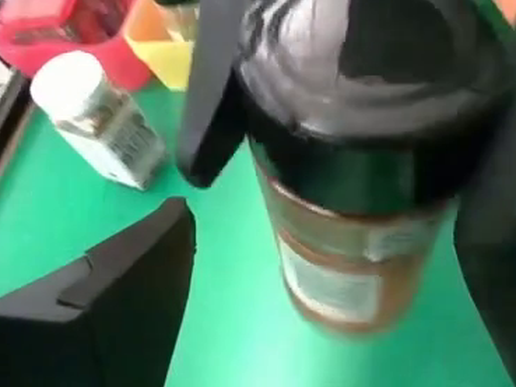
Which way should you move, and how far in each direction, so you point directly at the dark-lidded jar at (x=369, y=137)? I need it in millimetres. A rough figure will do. right: 3 millimeters, then up: 33 millimeters
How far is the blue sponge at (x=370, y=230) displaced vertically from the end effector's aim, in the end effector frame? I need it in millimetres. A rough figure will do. no blue sponge in view
